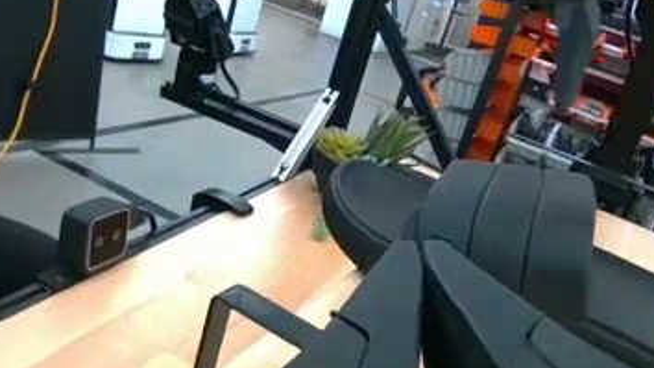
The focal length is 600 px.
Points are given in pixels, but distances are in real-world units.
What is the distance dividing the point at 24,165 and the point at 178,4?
5.538 ft

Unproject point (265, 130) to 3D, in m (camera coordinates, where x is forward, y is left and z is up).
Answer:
(0.856, 0.087, 0.077)

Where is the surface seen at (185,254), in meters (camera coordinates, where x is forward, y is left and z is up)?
(0.516, 0.119, -0.059)

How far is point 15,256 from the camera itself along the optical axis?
30.02 inches

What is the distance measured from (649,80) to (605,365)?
2.061 feet

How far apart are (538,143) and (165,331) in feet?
6.52

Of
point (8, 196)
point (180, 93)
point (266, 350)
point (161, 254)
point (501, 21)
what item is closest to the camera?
point (266, 350)

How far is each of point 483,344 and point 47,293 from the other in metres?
0.41

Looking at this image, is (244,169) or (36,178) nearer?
(36,178)

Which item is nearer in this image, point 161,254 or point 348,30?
point 161,254

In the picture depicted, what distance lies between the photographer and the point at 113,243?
17.91 inches

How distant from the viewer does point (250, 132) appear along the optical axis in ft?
2.86

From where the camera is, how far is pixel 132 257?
19.11 inches

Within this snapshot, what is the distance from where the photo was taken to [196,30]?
0.84m

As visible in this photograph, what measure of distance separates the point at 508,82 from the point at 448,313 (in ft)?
8.02

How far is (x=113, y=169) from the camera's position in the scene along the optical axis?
8.045ft

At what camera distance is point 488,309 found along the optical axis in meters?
0.07

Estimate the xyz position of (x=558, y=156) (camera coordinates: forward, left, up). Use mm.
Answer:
(2116, -839, 100)

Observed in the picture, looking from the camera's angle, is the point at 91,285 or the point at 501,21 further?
the point at 501,21

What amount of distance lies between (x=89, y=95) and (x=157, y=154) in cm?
39.0

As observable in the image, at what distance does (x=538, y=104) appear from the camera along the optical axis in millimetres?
2214

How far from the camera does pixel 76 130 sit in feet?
8.29

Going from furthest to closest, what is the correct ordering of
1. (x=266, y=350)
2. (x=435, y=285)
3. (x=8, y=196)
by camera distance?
(x=8, y=196), (x=266, y=350), (x=435, y=285)
